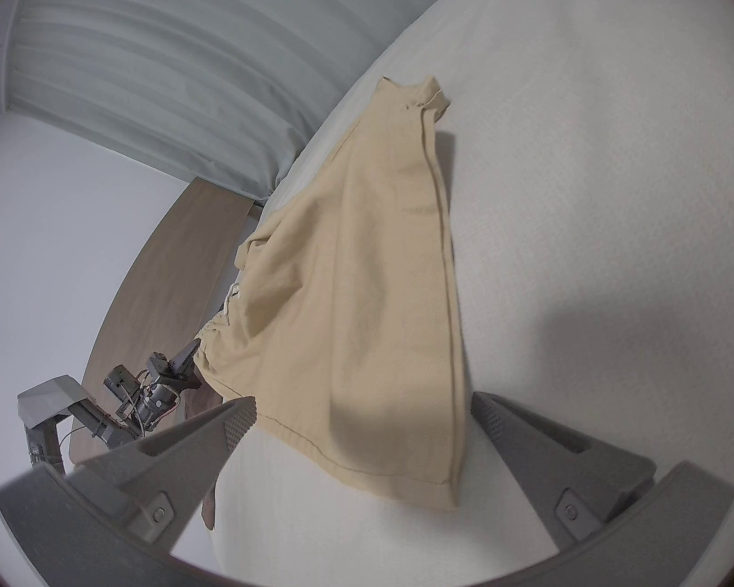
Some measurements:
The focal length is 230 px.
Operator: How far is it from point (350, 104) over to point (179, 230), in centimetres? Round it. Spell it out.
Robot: ninety-nine centimetres
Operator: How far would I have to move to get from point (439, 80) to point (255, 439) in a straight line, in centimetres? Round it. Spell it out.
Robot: forty-one centimetres
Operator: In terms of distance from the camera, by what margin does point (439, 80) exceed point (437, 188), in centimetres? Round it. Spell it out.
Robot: five centimetres
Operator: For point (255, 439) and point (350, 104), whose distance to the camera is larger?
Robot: point (350, 104)
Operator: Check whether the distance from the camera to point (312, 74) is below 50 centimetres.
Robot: no
